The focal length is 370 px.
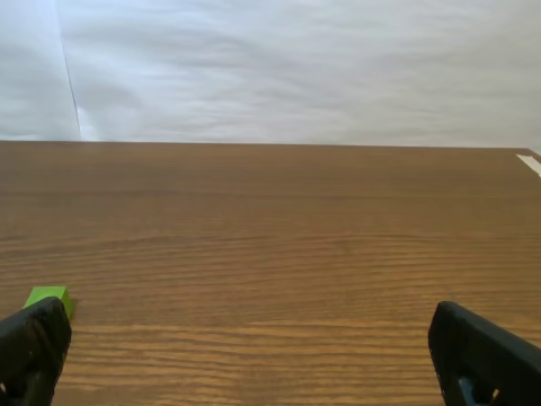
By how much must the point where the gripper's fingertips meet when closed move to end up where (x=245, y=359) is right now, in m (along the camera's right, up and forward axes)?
(-0.014, -0.087, 0.180)

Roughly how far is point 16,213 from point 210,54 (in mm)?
343

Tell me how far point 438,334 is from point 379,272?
0.289 m

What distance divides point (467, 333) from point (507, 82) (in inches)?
25.89

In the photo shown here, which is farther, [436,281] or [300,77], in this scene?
[300,77]

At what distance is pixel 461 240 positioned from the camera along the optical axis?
43.0 cm

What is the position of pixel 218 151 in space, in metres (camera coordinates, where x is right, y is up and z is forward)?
(-0.085, 0.083, 0.595)

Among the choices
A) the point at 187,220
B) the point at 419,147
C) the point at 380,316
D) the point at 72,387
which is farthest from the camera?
the point at 419,147

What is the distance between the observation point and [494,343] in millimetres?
77

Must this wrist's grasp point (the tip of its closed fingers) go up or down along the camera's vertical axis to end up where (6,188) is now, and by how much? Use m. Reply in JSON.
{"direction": "up", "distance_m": 0.050}

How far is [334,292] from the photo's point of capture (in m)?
0.347

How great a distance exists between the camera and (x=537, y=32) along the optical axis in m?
0.571

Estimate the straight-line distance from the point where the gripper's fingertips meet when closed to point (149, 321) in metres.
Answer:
0.233

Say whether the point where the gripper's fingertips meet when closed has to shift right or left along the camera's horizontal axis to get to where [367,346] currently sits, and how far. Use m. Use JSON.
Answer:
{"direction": "right", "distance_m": 0.084}

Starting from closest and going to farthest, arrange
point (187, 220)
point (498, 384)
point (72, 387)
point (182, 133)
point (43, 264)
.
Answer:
1. point (498, 384)
2. point (72, 387)
3. point (43, 264)
4. point (187, 220)
5. point (182, 133)

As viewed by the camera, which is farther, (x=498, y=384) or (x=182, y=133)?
(x=182, y=133)

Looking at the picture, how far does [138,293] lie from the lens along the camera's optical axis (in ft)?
1.070

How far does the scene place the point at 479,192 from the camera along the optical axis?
533 millimetres

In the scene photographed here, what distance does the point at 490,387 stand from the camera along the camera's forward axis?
3.05 inches

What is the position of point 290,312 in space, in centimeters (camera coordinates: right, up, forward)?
(1.7, -9.6, 32.1)

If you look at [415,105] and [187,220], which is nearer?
[187,220]

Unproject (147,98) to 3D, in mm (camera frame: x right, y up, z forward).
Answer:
(-197, 166, 577)

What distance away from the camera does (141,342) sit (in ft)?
0.929

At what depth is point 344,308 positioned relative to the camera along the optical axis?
1.084ft

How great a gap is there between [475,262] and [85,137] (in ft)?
1.930

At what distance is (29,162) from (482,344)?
60.7 centimetres

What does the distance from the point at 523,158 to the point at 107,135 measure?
701mm
